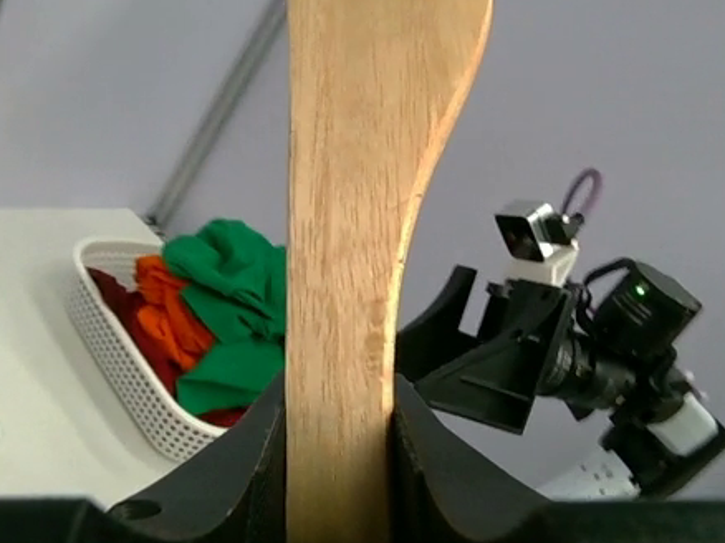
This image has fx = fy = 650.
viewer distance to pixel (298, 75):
13.2 centimeters
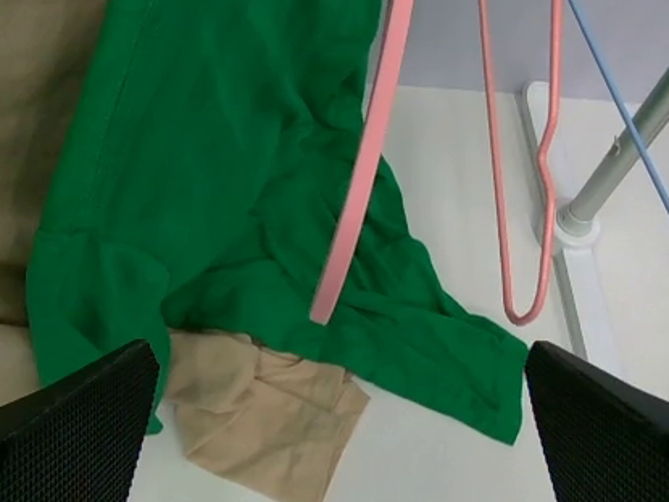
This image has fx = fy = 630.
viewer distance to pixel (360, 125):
64.5 centimeters
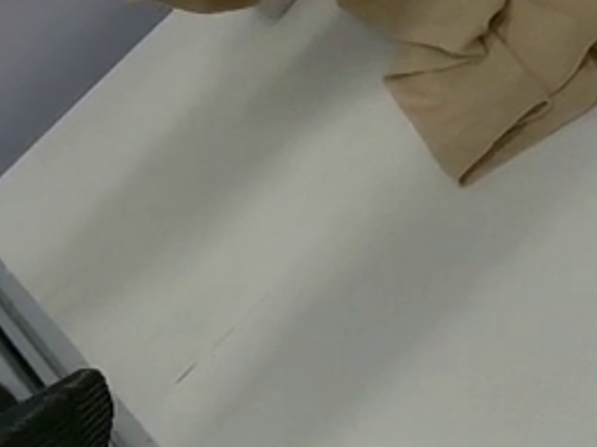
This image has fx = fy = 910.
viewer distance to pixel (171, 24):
76.7 centimeters
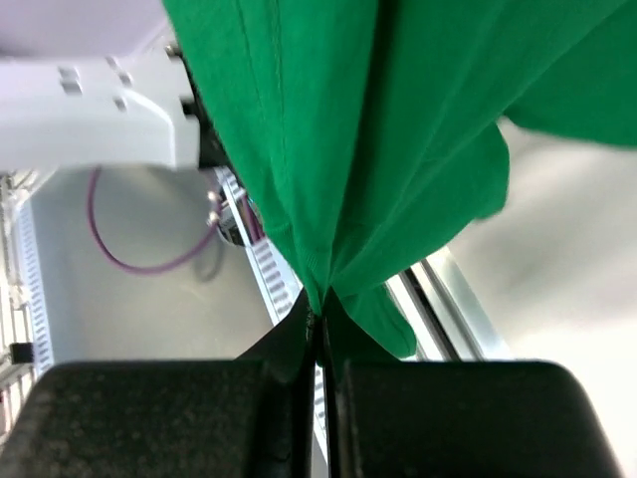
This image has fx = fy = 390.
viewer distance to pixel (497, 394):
3.2 centimeters
